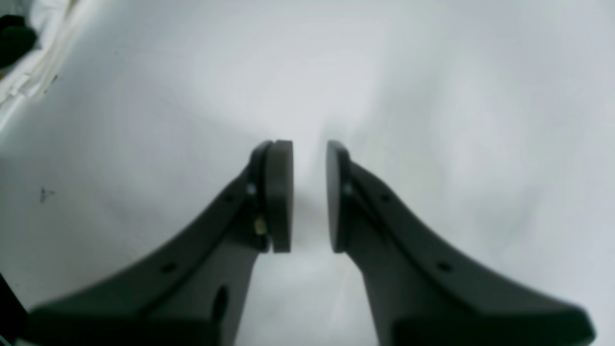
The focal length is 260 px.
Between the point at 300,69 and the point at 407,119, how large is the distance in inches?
3.65

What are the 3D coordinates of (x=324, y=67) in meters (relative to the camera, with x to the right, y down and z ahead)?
(0.013, -0.085, 0.209)

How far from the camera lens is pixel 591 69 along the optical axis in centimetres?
17.2

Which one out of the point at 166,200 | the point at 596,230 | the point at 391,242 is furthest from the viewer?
the point at 166,200

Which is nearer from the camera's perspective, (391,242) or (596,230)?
(391,242)

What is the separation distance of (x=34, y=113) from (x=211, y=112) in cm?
19.9

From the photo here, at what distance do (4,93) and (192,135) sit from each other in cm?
24.0

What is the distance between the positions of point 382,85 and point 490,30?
0.285 feet

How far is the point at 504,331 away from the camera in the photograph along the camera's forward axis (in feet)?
0.129

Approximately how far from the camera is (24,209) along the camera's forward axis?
0.238 m

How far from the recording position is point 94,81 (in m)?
0.252

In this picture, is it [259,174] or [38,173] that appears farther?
[38,173]

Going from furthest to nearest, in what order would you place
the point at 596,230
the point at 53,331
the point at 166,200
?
the point at 166,200
the point at 596,230
the point at 53,331

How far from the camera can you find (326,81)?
206 millimetres

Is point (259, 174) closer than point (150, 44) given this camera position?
Yes

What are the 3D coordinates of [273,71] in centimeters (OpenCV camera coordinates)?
(-2.9, -8.4, 21.7)

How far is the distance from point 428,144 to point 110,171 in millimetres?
260

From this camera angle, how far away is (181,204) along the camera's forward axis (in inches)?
8.21

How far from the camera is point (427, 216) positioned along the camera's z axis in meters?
0.174

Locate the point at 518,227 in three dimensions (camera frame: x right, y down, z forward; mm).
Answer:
(131, 34, 163)

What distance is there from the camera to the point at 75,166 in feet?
0.775

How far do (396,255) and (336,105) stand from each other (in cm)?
15.4

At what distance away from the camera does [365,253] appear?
83 millimetres
